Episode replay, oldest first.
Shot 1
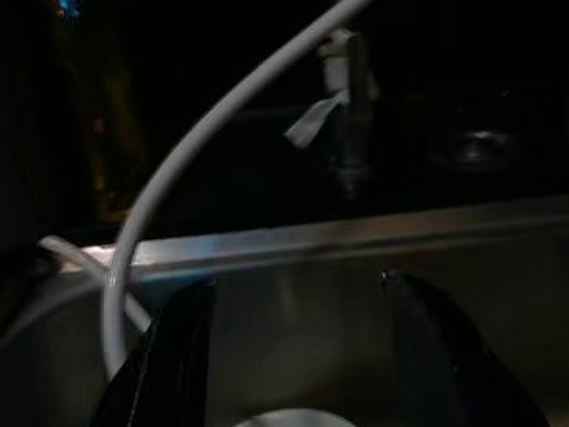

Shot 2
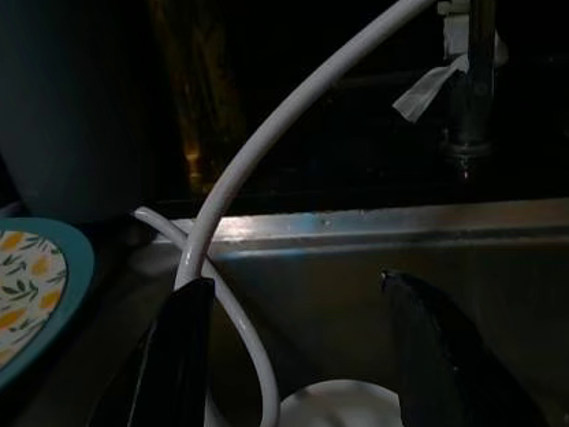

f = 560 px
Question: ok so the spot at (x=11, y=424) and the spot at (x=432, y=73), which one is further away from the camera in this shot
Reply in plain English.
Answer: Checking the spot at (x=11, y=424) against the spot at (x=432, y=73), the farther from the camera turns out to be the spot at (x=432, y=73).

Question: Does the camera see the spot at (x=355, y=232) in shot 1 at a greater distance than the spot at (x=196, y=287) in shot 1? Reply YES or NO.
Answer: YES

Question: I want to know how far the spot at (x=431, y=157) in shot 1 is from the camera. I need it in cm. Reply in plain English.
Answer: The distance between the lens and the spot at (x=431, y=157) in shot 1 is 45 cm.

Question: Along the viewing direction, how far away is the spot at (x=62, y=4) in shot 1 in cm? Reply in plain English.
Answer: The picture puts the spot at (x=62, y=4) in shot 1 at a depth of 36 cm.

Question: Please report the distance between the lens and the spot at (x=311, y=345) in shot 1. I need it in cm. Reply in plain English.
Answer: From the look of it, the spot at (x=311, y=345) in shot 1 is 43 cm from the camera.

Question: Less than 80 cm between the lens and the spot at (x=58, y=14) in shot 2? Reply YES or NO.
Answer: YES

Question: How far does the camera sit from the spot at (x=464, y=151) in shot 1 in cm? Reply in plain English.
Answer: The camera depth at the spot at (x=464, y=151) in shot 1 is 44 cm.

